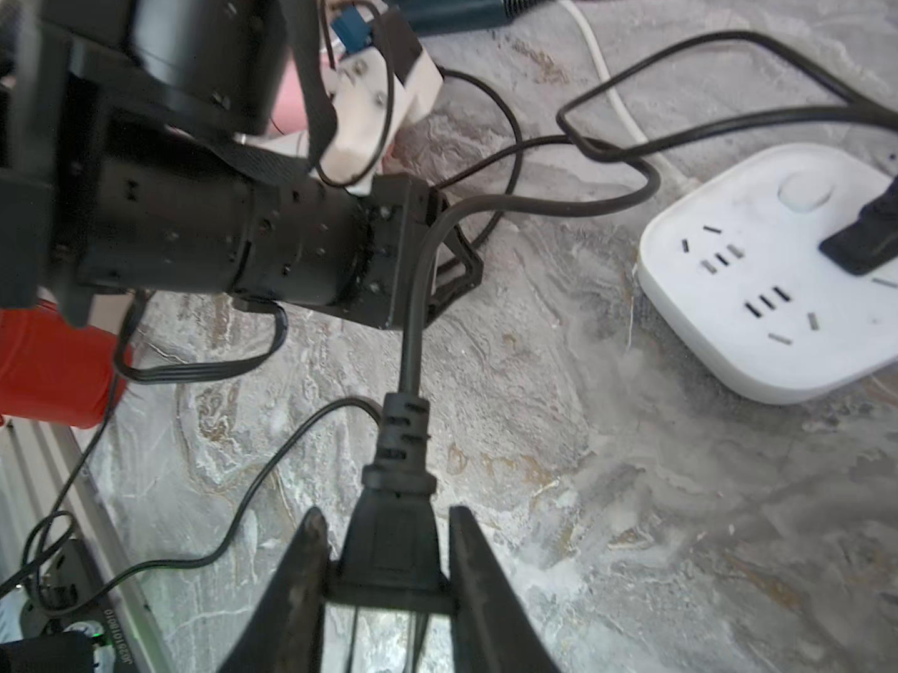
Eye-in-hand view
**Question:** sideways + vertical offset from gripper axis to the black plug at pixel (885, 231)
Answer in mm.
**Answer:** 188mm to the right, 36mm up.

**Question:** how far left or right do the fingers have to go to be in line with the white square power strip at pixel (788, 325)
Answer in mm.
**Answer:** 166mm to the right.

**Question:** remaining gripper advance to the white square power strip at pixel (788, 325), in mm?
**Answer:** Approximately 91mm.

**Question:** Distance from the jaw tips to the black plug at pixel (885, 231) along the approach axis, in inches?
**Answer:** Approximately 3.6in.

